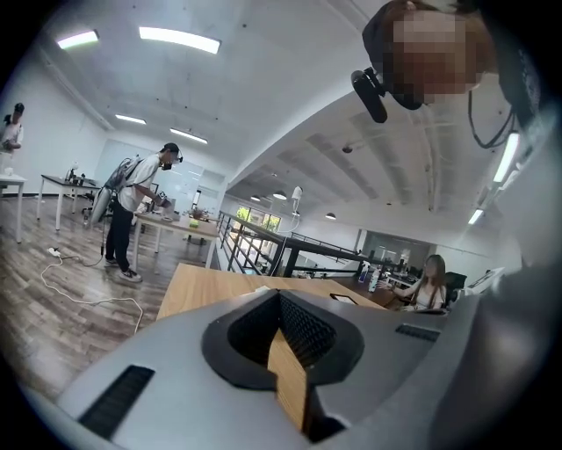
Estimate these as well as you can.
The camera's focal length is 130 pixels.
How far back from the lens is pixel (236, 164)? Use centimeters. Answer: It's about 470.1 cm away.
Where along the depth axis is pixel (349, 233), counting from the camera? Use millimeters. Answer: It's 5336 mm away.
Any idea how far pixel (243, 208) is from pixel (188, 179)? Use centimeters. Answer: Approximately 278.7 cm.
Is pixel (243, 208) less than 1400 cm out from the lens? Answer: Yep.
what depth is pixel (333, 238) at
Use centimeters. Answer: Somewhere near 570.2 cm.
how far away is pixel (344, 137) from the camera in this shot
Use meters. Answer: Roughly 2.667 m.
